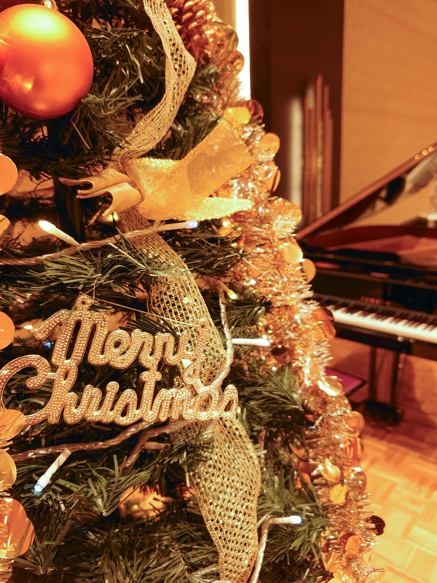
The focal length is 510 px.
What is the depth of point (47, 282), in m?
0.403
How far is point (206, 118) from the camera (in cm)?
51.1
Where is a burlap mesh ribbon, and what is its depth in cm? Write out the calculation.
Location: (186, 302)
Endpoints: (153, 0), (239, 579)
Size in pixels = √((239 - 153)² + (579 - 0)²) = 585 px
Actual size ≈ 52.9 cm
Distance = focal length · actual size / size in pixels = 510 · 52.9 / 585 = 46.1 cm
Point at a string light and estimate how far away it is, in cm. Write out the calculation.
Location: (51, 471)
Endpoints: (35, 491), (69, 449)
Size in pixels = √((69 - 35)² + (491 - 449)²) = 54 px
Actual size ≈ 4.1 cm
Distance = focal length · actual size / size in pixels = 510 · 4.1 / 54 = 38.7 cm
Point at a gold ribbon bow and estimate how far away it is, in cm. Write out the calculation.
Location: (176, 180)
Endpoints: (78, 196), (250, 163)
Size in pixels = √((250 - 78)² + (196 - 163)²) = 175 px
Actual size ≈ 15.2 cm
Distance = focal length · actual size / size in pixels = 510 · 15.2 / 175 = 44.3 cm
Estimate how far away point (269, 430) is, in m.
0.561
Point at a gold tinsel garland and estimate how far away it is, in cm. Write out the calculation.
Location: (294, 320)
Endpoints: (212, 18), (363, 581)
Size in pixels = √((363 - 212)² + (581 - 18)²) = 583 px
Actual size ≈ 65.4 cm
Distance = focal length · actual size / size in pixels = 510 · 65.4 / 583 = 57.2 cm
